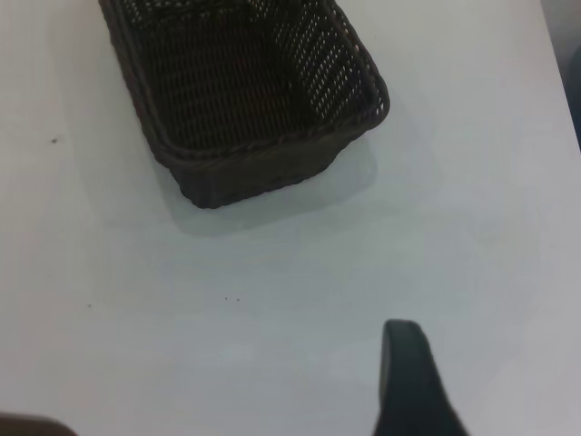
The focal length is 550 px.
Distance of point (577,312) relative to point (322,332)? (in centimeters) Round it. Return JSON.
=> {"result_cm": 22}
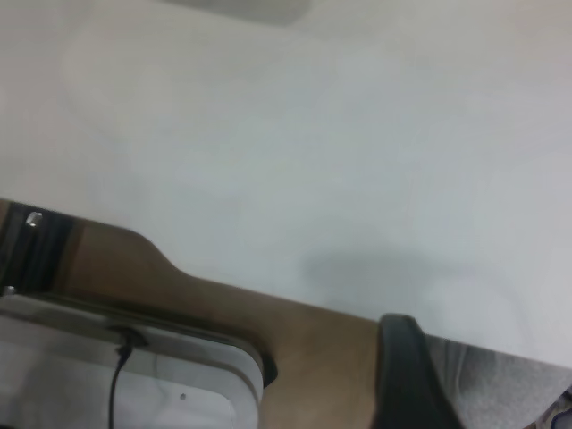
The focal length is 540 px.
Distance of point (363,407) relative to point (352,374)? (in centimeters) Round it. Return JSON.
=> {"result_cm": 7}
